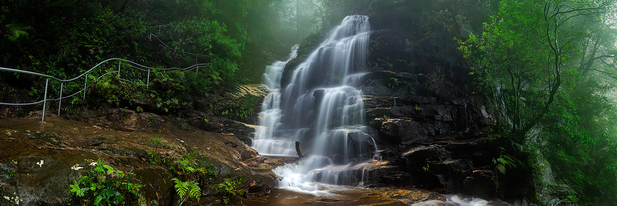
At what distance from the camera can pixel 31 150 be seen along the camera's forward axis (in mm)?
3613

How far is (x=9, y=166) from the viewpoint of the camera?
10.4ft

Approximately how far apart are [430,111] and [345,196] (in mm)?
6320

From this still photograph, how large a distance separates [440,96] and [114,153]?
489 inches

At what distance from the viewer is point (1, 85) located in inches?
239

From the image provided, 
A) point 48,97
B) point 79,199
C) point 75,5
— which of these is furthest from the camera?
point 75,5

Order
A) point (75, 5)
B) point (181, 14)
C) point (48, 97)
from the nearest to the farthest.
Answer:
1. point (48, 97)
2. point (75, 5)
3. point (181, 14)

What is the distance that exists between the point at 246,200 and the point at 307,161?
4403 millimetres

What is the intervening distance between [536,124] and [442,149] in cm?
599

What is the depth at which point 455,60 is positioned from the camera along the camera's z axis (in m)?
14.3

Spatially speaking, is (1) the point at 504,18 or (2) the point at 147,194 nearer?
(2) the point at 147,194

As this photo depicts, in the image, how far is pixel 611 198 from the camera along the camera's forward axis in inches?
415

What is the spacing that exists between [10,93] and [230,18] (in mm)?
11313

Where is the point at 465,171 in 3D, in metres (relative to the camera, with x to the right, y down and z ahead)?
(5.15, 2.25, 8.51)

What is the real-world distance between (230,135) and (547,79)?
1268 centimetres

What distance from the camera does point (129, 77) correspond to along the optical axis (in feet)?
31.3

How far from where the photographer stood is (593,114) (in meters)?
13.1

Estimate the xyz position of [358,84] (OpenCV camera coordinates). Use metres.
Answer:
(2.78, -1.02, 14.45)

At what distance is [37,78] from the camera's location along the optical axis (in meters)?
6.92

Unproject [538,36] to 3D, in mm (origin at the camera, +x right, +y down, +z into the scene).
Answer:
(8275, -2408, 9344)

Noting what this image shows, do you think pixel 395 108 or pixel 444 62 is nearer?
pixel 395 108

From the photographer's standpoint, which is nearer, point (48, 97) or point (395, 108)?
point (48, 97)

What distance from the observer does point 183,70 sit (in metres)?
12.3
